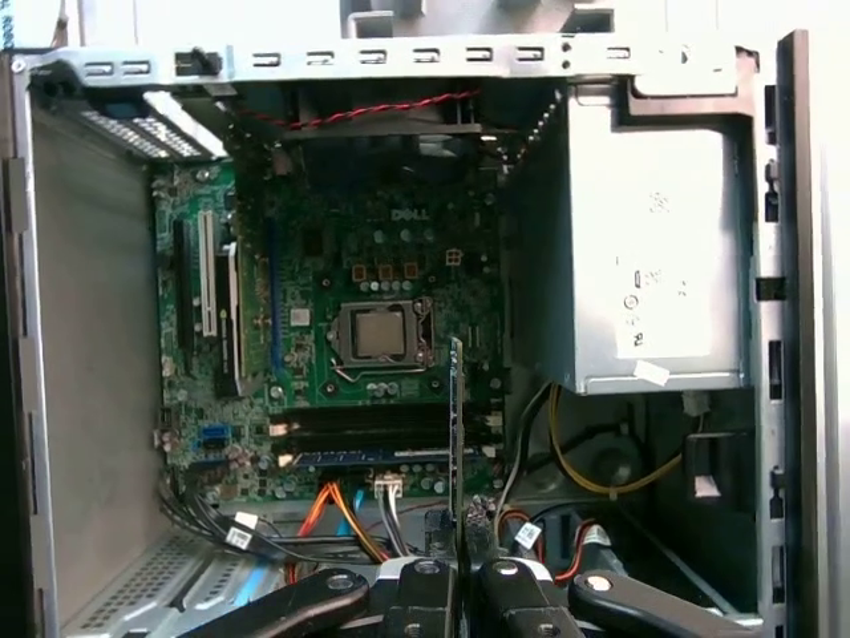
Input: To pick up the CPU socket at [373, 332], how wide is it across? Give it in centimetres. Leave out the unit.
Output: 4.6
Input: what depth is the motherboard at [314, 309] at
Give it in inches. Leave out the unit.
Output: 14.8
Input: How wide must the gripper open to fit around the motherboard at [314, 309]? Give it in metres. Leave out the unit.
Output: 0.244
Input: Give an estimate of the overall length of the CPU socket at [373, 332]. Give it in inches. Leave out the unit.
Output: 2.8
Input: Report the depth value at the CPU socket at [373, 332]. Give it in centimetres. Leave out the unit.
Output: 37.1
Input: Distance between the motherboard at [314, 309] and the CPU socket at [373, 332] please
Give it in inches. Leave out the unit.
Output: 1.8
